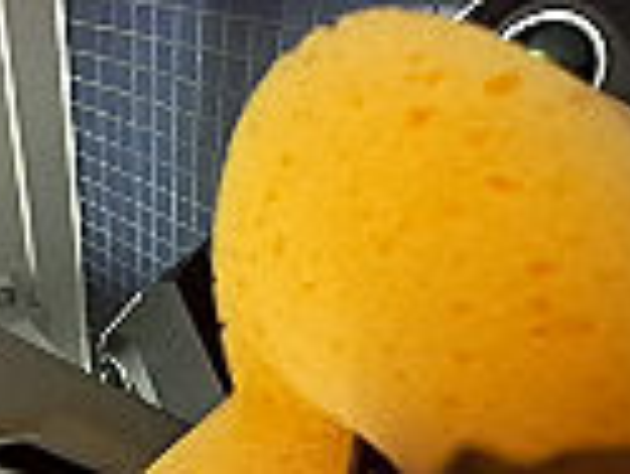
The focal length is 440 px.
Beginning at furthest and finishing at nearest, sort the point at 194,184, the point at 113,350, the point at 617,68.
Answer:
the point at 194,184, the point at 113,350, the point at 617,68

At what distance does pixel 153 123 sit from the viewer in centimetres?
78.0

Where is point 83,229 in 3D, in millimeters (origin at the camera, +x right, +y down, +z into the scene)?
(-524, -17, 1013)

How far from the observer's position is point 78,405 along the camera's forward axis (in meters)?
0.22

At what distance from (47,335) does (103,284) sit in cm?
17.0

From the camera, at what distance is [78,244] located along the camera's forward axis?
1037 millimetres

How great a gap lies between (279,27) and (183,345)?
1.393ft

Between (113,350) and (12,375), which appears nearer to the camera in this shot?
(12,375)

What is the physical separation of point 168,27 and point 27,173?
1.482ft

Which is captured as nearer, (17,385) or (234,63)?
(17,385)

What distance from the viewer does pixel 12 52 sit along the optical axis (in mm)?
812

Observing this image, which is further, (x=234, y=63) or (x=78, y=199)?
(x=78, y=199)

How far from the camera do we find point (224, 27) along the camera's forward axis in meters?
0.64

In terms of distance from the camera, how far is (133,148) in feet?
2.72

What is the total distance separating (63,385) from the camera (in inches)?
8.79

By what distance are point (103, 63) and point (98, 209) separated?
303 mm

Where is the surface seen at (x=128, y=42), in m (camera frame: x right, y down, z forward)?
(-0.316, -0.330, 0.760)

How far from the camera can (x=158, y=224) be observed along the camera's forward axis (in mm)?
854

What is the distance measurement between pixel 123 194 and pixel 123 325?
1.471 ft

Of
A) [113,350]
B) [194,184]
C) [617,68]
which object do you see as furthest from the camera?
[194,184]

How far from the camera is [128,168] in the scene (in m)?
0.85

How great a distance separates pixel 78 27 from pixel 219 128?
14.72 inches

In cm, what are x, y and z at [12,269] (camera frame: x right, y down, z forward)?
(-64.3, 7.0, 95.5)
